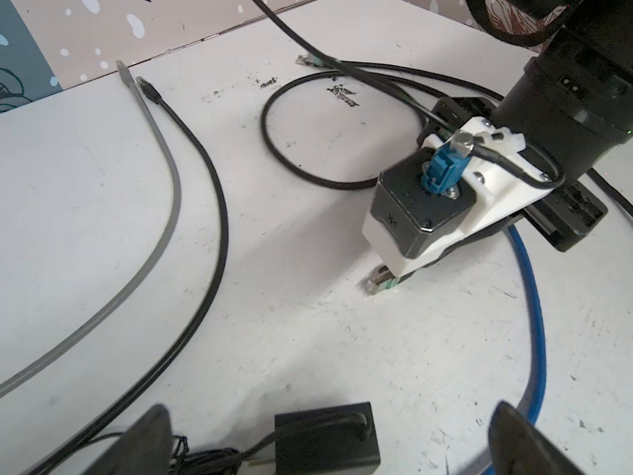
From where the fingers are now, what move reaches the power adapter at (x=328, y=454)? Give all three directions. About 0.001 meters right, 0.076 meters down and 0.038 meters forward.
